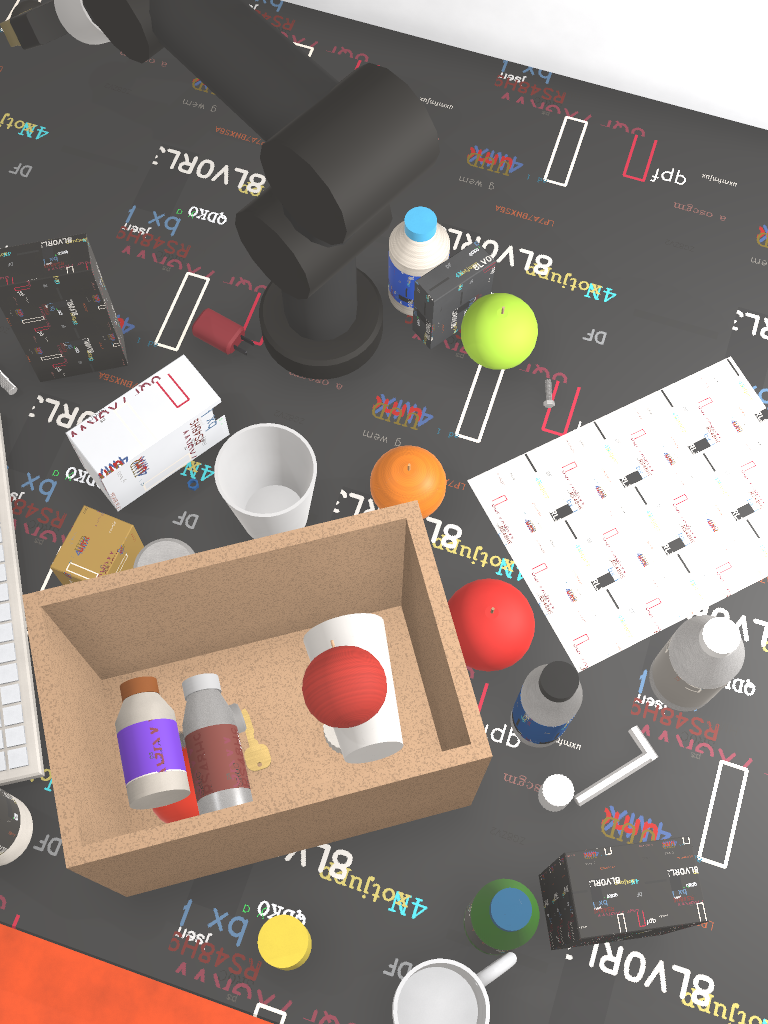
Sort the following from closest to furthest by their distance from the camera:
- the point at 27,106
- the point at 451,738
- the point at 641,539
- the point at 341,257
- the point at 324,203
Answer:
the point at 324,203
the point at 451,738
the point at 341,257
the point at 641,539
the point at 27,106

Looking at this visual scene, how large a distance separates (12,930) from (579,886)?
1.039 metres

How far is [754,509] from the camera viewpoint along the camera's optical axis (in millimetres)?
1185

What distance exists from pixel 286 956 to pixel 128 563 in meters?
0.357

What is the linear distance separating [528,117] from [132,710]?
0.773 m

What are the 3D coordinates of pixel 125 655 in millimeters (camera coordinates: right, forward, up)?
(-221, 1071, -122)

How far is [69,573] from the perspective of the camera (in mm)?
1058

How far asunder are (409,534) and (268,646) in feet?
0.798

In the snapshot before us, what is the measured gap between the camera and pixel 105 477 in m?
1.112

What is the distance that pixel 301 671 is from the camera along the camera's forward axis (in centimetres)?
112.2

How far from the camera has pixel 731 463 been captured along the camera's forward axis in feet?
3.944

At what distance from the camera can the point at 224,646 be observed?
112.0cm

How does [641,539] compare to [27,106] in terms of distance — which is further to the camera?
[27,106]

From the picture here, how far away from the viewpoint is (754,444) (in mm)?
1210

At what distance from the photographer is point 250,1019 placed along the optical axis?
1.634 m

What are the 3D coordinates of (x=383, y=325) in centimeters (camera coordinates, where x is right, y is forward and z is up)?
(-0.1, 125.7, 18.7)

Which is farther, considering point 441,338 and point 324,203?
point 441,338
